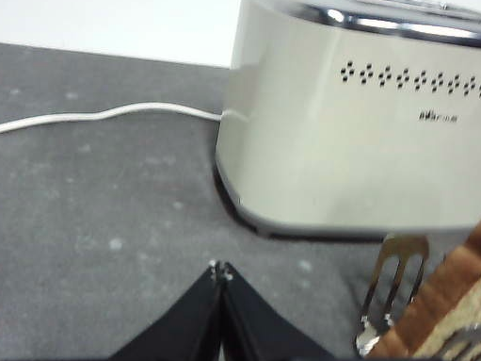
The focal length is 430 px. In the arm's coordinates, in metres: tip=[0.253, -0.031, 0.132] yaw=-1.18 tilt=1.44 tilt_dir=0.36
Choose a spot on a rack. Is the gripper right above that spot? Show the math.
Rack: at (392, 288)
Where the gripper would land: below the image
Gap right in the image ≈ 0.139 m
Gap up in the image ≈ 0.129 m
Image right, in the arm's axes = (cos(yaw), sin(yaw)) = (cos(-1.18), sin(-1.18)) = (0.381, -0.925)
Image up, in the arm's axes = (-sin(yaw), cos(yaw)) = (0.925, 0.381)
Move = gap right * image right + gap up * image up = 0.139 * (0.381, -0.925) + 0.129 * (0.925, 0.381) = (0.172, -0.079) m
New position = tip + move = (0.253, -0.031) + (0.172, -0.079) = (0.425, -0.110) m
Distance to move = sqrt(0.172^2 + (-0.079)^2) = 0.189 m
Lined up (within 0.02 m)? 0.189 >= 0.02, so no
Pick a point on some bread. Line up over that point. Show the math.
Bread: at (468, 295)
Where the gripper would land: below the image
Gap right in the image ≈ 0.107 m
Gap up in the image ≈ 0.032 m
Image right, in the arm's axes = (cos(yaw), sin(yaw)) = (cos(-1.18), sin(-1.18)) = (0.381, -0.925)
Image up, in the arm's axes = (-sin(yaw), cos(yaw)) = (0.925, 0.381)
Move = gap right * image right + gap up * image up = 0.107 * (0.381, -0.925) + 0.032 * (0.925, 0.381) = (0.070, -0.087) m
New position = tip + move = (0.253, -0.031) + (0.070, -0.087) = (0.323, -0.118) m
Distance to move = sqrt(0.070^2 + (-0.087)^2) = 0.112 m
Lined up already (within 0.02 m)? 0.112 >= 0.02, so no
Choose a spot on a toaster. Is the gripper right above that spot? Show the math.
Toaster: at (363, 124)
Where the gripper would land: below the image
Gap right in the image ≈ 0.098 m
Gap up in the image ≈ 0.172 m
Image right, in the arm's axes = (cos(yaw), sin(yaw)) = (cos(-1.18), sin(-1.18)) = (0.381, -0.925)
Image up, in the arm's axes = (-sin(yaw), cos(yaw)) = (0.925, 0.381)
Move = gap right * image right + gap up * image up = 0.098 * (0.381, -0.925) + 0.172 * (0.925, 0.381) = (0.196, -0.025) m
New position = tip + move = (0.253, -0.031) + (0.196, -0.025) = (0.449, -0.056) m
Distance to move = sqrt(0.196^2 + (-0.025)^2) = 0.198 m
Lined up (within 0.02 m)? 0.198 >= 0.02, so no
